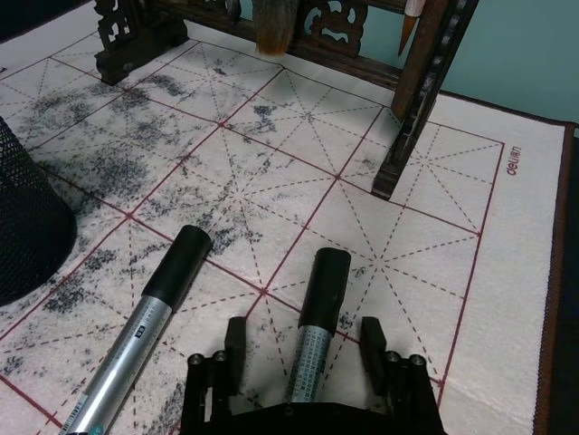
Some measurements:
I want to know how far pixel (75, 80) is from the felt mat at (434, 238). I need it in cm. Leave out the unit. 31.9
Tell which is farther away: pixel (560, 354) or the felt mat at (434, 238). felt mat at (434, 238)
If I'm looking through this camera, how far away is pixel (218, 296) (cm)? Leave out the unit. 19.5
